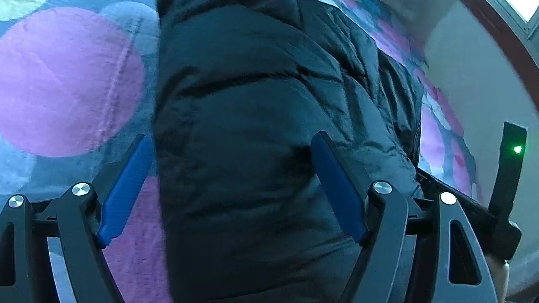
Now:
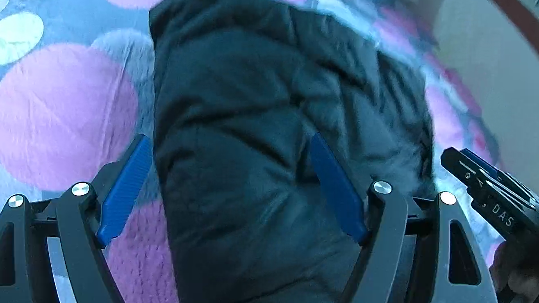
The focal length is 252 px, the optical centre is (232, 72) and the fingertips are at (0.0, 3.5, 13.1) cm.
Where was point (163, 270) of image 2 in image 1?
[161, 249]
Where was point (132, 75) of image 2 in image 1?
[139, 48]
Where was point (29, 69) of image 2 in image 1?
[32, 29]
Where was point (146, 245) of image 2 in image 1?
[144, 223]
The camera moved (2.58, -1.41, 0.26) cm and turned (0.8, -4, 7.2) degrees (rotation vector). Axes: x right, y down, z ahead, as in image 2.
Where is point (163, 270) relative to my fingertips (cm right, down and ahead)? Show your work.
Same point in image 1: (161, 249)
Lens distortion: too large to triangulate
Estimated depth ≈ 13.5 cm
Right of the camera ≈ -5.0 cm
Down from the camera ≈ 14.3 cm
Offset = (right, down, depth) − fingertips = (-5.0, 14.3, 13.5) − (0.0, 3.5, 13.1) = (-5.0, 10.8, 0.4) cm
Is that point where the fingertips would close? no
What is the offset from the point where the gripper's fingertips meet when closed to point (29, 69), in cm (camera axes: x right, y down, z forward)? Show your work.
Same point in image 1: (32, 29)
Lens distortion: too large to triangulate
Estimated depth ≈ 21.0 cm
Right of the camera ≈ -22.4 cm
Down from the camera ≈ -0.3 cm
Offset = (right, down, depth) − fingertips = (-22.4, -0.3, 21.0) − (0.0, 3.5, 13.1) = (-22.4, -3.8, 7.9) cm
Is that point where the fingertips would close? no
